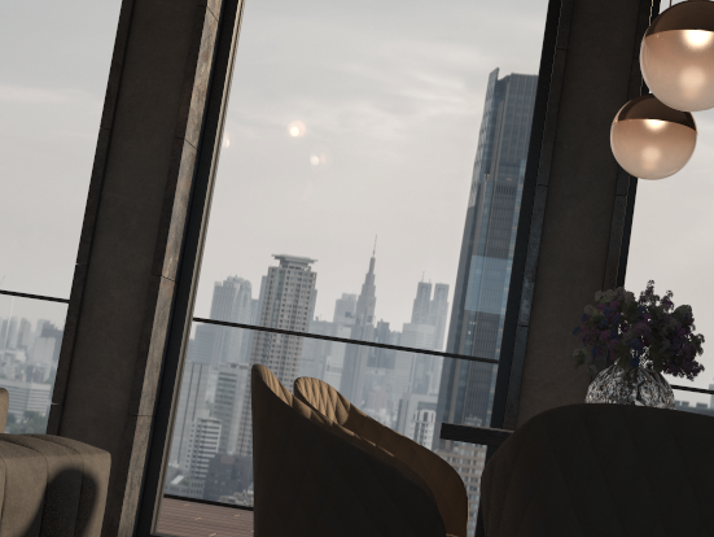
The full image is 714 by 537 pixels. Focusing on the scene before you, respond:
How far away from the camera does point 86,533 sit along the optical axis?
9.06ft

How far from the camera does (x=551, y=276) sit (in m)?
4.77

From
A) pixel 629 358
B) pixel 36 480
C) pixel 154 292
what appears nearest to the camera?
pixel 36 480

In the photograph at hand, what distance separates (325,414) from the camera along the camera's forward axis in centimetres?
318

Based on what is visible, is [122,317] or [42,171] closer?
[122,317]

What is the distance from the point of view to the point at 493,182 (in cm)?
513

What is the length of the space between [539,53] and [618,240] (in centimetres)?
101

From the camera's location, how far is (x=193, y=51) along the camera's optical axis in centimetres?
508

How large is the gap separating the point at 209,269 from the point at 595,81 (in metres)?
1.91

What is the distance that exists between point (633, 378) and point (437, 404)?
7.98 ft

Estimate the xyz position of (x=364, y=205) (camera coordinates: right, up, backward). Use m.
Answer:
(0.04, 0.28, -5.19)

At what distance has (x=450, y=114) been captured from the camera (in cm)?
520

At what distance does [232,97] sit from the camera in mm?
5339

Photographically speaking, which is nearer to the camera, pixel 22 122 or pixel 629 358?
pixel 629 358

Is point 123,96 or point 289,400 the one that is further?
point 123,96

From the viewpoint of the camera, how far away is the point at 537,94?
16.8 ft

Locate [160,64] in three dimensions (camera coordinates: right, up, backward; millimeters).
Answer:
(-859, 893, -5118)

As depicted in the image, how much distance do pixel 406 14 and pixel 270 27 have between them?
0.63 metres

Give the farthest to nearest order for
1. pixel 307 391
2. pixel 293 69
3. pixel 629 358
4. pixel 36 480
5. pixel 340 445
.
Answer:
1. pixel 293 69
2. pixel 307 391
3. pixel 629 358
4. pixel 36 480
5. pixel 340 445

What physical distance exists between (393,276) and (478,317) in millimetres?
424

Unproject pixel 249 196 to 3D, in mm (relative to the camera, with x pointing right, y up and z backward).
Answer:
(-486, 326, -5265)

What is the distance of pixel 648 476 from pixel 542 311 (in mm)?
3204

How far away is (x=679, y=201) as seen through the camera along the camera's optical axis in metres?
5.01
